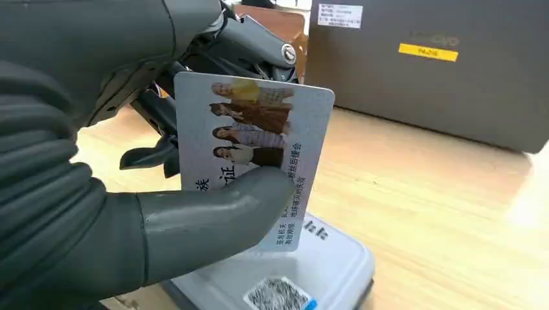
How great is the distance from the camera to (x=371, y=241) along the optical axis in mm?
230

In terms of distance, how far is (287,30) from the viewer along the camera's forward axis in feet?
1.29

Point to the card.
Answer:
(252,155)

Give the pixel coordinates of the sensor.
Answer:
(304, 272)
